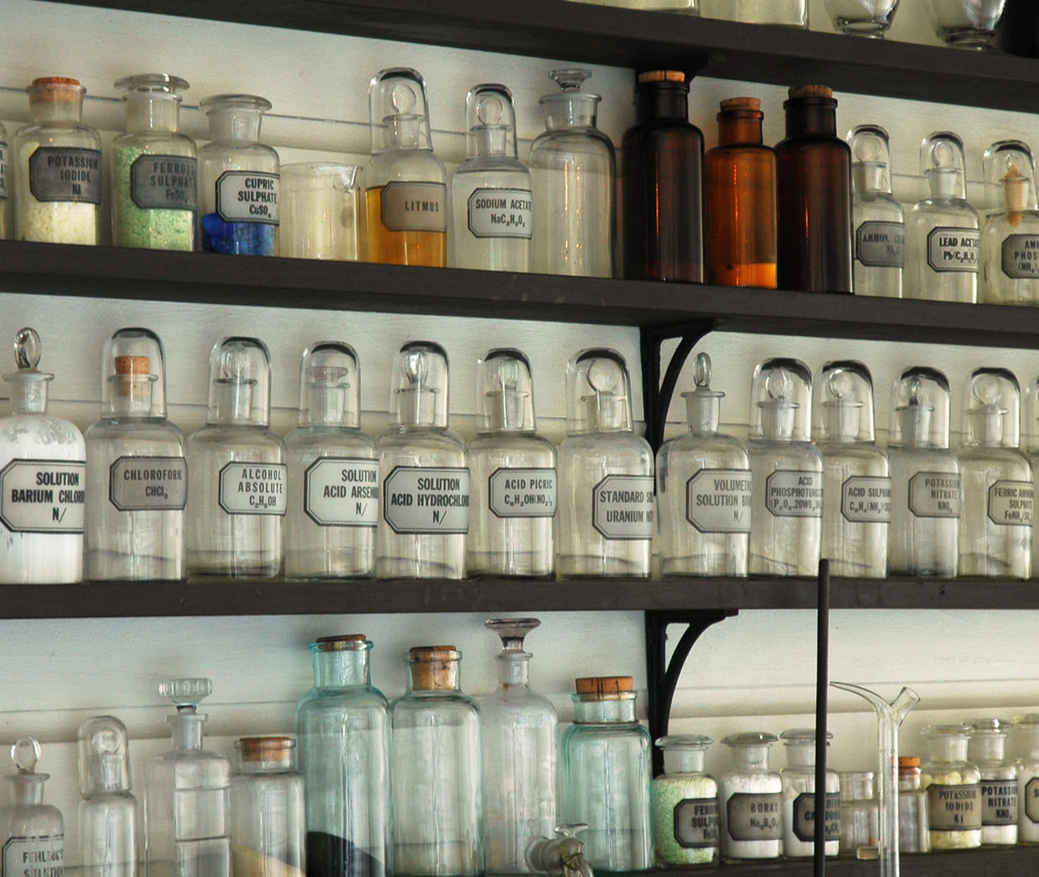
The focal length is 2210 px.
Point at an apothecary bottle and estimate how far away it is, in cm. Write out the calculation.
Pixel: (236, 469)
Edge pixels: (234, 574), (240, 338)
Span in the image = sqrt((240 - 234)**2 + (574 - 338)**2) = 236 px
Physical span ~ 22.1 cm
Depth = focal length * physical span / span in the image = 2210 * 22.1 / 236 = 207.0 cm
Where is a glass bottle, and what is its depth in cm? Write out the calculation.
Pixel: (134, 467)
Edge pixels: (134, 328), (134, 578)
Span in the image = 578 - 328 = 250 px
Physical span ~ 22.8 cm
Depth = focal length * physical span / span in the image = 2210 * 22.8 / 250 = 201.6 cm
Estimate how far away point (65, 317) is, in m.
2.12
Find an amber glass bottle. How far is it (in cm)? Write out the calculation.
Pixel: (814, 195)
Edge pixels: (810, 86), (818, 291)
Span in the image = sqrt((818 - 810)**2 + (291 - 86)**2) = 205 px
Physical span ~ 21.4 cm
Depth = focal length * physical span / span in the image = 2210 * 21.4 / 205 = 230.7 cm
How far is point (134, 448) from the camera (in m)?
2.02
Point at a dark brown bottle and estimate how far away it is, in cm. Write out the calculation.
Pixel: (663, 183)
Edge pixels: (663, 71), (663, 279)
Span in the image = 279 - 71 = 208 px
Physical span ~ 21.0 cm
Depth = focal length * physical span / span in the image = 2210 * 21.0 / 208 = 223.1 cm
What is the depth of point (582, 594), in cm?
210.5
